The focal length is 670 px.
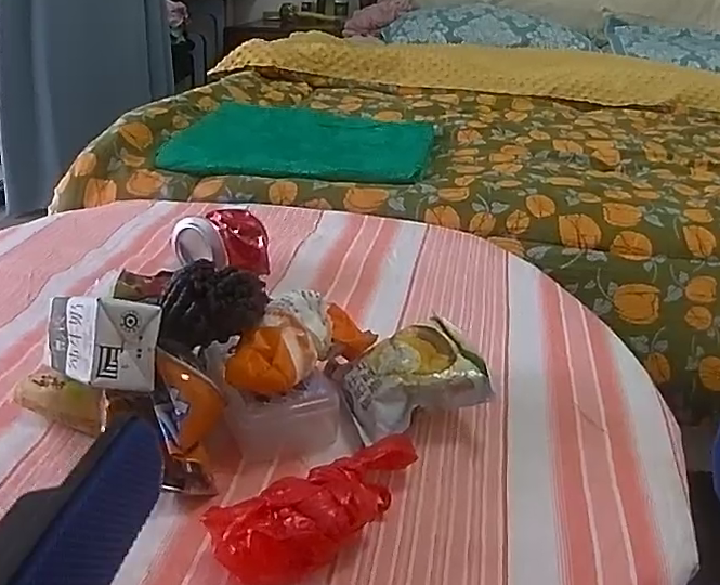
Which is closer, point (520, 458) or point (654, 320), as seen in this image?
point (520, 458)

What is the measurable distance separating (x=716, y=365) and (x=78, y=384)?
0.582m

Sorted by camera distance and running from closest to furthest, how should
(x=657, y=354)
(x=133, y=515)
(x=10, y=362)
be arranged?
1. (x=133, y=515)
2. (x=10, y=362)
3. (x=657, y=354)

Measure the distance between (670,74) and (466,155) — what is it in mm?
719

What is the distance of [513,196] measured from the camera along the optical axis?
2.390 ft

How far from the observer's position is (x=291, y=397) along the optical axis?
369 mm

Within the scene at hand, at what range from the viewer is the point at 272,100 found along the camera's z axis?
112.8 centimetres

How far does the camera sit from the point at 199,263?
1.197ft

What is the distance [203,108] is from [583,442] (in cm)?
80.0

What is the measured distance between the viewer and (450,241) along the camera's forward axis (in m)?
0.646

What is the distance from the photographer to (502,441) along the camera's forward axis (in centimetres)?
38.7

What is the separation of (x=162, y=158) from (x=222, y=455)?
1.754ft

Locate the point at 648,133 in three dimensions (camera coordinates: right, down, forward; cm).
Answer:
(48.3, -26.5, 102.8)

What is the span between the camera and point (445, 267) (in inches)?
23.54

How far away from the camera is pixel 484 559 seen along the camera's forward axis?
0.306m

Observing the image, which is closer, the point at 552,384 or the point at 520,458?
the point at 520,458

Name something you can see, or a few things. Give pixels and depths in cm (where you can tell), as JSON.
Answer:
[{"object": "small clear plastic tub", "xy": [284, 423]}, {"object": "crumpled red plastic bag", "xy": [300, 515], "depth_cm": 29.3}, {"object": "green-and-yellow crisp packet", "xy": [419, 374], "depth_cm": 38.1}]

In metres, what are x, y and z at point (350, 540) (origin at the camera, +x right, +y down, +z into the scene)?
(-0.007, 0.124, 0.318)
